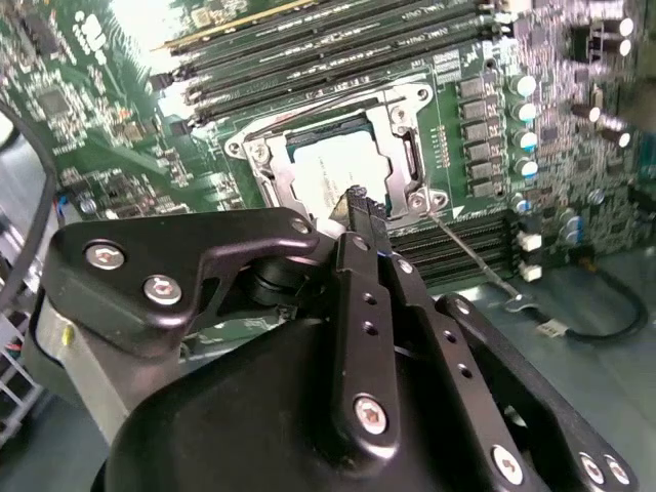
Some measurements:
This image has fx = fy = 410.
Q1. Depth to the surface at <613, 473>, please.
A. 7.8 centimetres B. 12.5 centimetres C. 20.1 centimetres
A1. A.

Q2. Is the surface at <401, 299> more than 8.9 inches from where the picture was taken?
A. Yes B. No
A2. B.

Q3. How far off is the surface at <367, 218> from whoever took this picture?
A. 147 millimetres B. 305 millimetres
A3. A.

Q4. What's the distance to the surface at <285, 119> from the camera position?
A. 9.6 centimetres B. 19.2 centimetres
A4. B.

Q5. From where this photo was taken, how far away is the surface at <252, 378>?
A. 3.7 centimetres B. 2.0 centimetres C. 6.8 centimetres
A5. C.

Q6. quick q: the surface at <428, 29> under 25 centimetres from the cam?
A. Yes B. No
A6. A.

